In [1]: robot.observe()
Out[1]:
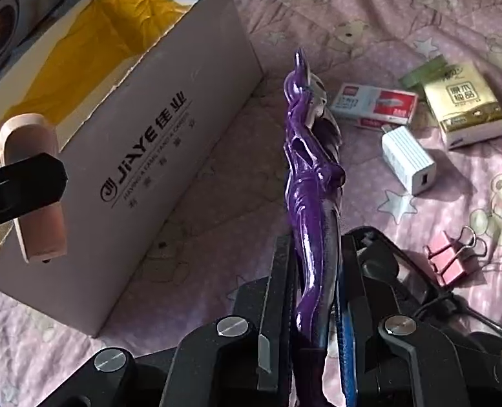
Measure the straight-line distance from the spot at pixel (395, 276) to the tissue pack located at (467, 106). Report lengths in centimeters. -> Approximately 14.7 centimeters.
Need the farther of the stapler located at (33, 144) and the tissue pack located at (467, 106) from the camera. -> The tissue pack.
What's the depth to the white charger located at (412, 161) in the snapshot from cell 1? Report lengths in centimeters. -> Approximately 25.9 centimeters.
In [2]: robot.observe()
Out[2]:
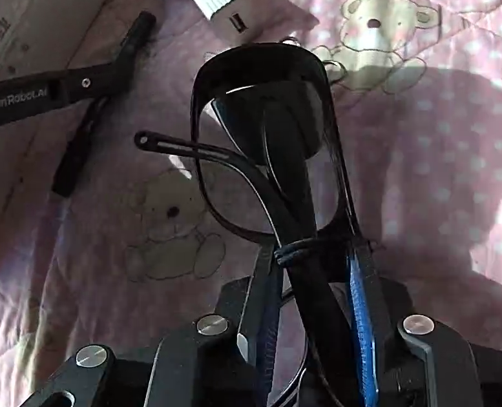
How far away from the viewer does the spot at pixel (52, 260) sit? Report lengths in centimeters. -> Approximately 22.6 centimeters.
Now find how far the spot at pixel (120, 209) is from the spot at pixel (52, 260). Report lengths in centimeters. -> Approximately 6.7 centimeters.
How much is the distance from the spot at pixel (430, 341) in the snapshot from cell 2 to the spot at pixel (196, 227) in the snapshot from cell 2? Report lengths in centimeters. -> Approximately 12.3 centimeters.
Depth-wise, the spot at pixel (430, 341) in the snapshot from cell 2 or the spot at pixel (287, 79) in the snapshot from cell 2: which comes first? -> The spot at pixel (430, 341) in the snapshot from cell 2.
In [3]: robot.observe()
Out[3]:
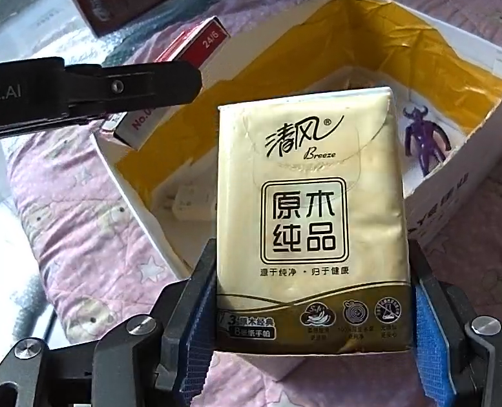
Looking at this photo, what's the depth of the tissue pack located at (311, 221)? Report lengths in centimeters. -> Approximately 10.3 centimeters.
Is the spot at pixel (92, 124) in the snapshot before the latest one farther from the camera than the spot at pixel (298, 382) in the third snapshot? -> Nope.
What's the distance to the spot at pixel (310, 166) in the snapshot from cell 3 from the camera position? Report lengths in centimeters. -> Approximately 10.6 centimeters.
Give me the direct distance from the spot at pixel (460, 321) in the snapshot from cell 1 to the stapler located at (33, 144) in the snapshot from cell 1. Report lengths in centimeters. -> Approximately 24.6 centimeters.
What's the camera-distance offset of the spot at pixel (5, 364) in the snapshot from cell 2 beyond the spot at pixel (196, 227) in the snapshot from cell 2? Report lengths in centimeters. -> Approximately 5.1 centimeters.
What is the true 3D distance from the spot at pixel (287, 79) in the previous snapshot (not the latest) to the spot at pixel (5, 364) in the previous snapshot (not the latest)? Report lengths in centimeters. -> Approximately 26.8 centimeters.
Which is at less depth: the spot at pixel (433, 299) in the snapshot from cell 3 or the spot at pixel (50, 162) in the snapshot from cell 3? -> The spot at pixel (433, 299) in the snapshot from cell 3.
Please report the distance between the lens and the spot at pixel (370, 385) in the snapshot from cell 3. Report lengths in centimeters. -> Approximately 26.9 centimeters.
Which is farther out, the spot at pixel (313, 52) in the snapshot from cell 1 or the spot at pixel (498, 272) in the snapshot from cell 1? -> The spot at pixel (313, 52) in the snapshot from cell 1.
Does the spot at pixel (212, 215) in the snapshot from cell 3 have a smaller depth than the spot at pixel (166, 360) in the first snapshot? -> Nope.
